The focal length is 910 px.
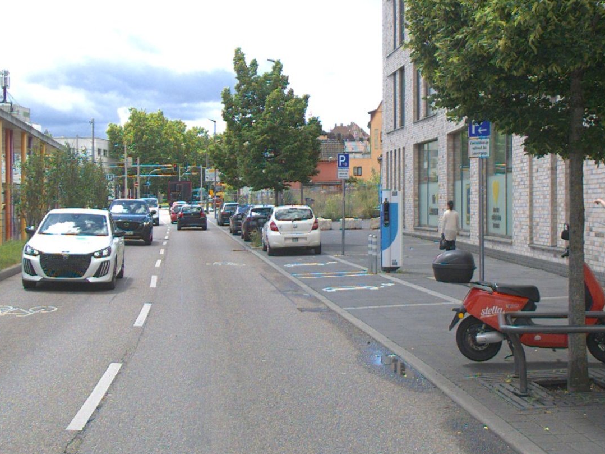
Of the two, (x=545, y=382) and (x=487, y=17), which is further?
(x=545, y=382)

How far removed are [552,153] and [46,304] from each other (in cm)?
911

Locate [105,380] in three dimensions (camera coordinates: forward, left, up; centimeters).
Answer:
(829, 181, -134)

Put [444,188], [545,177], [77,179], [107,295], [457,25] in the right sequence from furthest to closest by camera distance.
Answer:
[77,179]
[444,188]
[545,177]
[107,295]
[457,25]

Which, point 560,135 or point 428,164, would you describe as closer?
point 560,135

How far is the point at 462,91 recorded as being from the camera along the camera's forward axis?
7880 millimetres

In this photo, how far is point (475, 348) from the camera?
30.5 ft

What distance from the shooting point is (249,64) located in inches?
1347

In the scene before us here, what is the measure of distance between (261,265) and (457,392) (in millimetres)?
16753

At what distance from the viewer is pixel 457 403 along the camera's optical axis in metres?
7.52

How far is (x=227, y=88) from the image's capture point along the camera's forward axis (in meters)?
33.1

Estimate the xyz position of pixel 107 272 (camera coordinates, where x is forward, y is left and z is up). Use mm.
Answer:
(16948, 3655, -817)

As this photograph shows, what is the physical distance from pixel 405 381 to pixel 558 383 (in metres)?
1.37

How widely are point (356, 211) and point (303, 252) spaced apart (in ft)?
89.8

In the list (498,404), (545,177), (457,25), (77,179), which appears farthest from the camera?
(77,179)

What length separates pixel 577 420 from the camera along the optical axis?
673cm

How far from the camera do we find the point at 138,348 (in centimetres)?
1024

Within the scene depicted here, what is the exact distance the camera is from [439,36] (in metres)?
7.97

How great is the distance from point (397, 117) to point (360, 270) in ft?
66.0

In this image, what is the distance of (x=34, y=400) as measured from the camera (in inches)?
287

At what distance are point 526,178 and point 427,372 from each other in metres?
13.6

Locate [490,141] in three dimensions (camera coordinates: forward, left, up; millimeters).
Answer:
(14778, -3061, 1335)

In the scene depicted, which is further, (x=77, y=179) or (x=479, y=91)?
(x=77, y=179)
